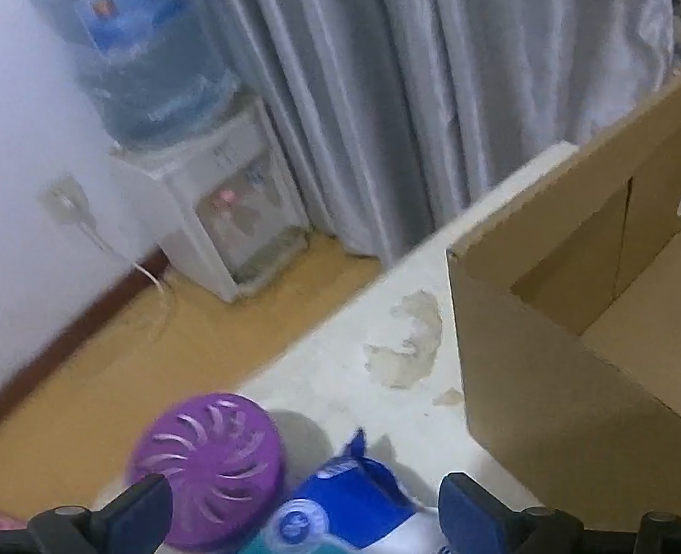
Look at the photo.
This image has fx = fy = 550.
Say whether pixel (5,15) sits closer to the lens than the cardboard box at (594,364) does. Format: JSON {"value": false}
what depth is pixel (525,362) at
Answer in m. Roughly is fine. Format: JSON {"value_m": 0.15}
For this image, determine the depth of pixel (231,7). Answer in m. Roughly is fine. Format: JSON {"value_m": 0.82}
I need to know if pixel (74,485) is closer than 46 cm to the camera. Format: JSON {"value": false}
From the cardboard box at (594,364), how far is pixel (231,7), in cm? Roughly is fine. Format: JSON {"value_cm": 87}
